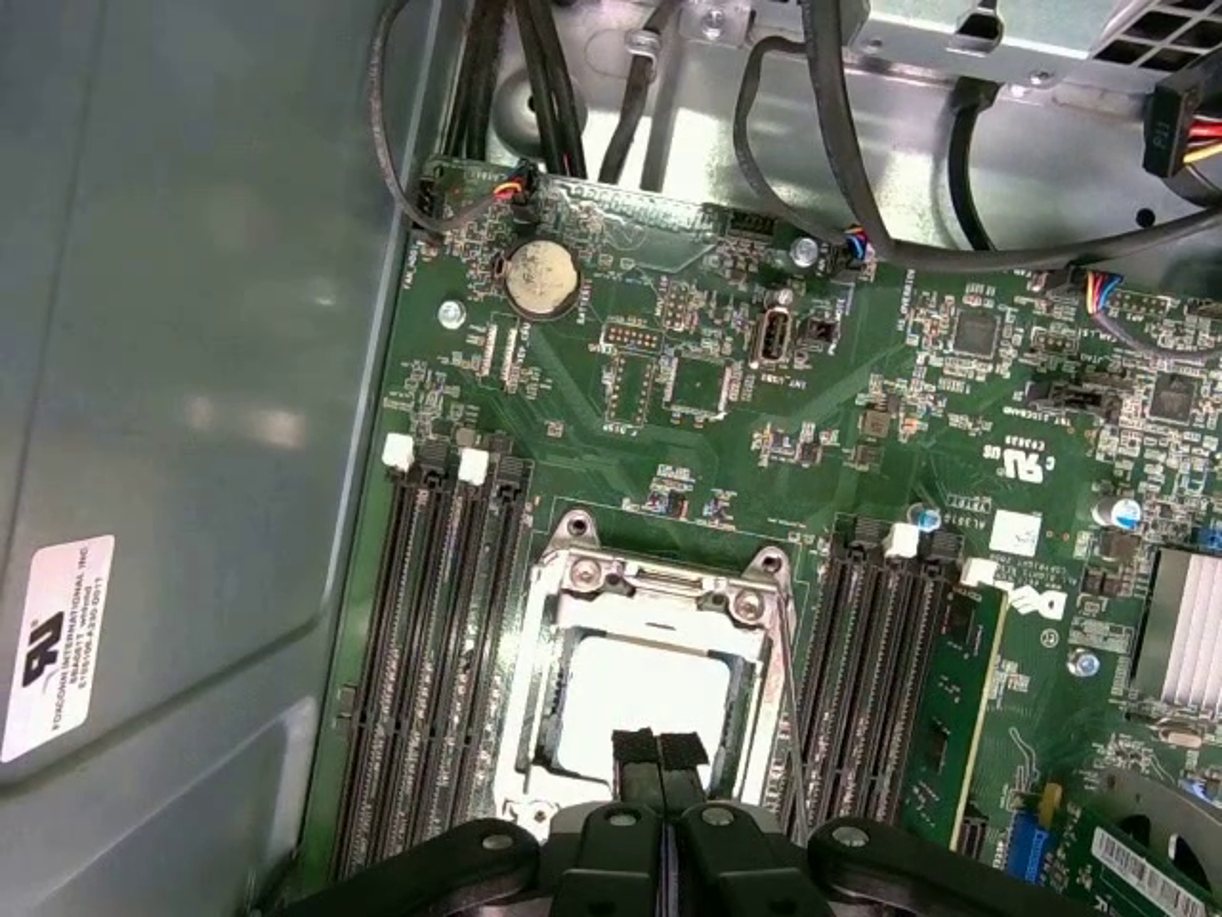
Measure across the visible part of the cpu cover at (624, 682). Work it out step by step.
True size ≈ 7.6 cm
Endpoints: (516, 664), (779, 710)
Apparent size = √((779 − 516)² + (710 − 664)²) = 267 px
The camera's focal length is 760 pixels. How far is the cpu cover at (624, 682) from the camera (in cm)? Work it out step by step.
Distance from the camera = focal length × true size ÷ apparent size = 760 × 7.6 ÷ 267 = 21.6 cm
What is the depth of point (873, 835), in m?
0.11
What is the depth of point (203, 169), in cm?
12.0
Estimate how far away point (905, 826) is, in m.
0.21
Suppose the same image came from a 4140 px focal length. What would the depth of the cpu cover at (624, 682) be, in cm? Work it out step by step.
Distance from the camera = focal length × true size ÷ apparent size = 4140 × 7.6 ÷ 267 = 117.8 cm
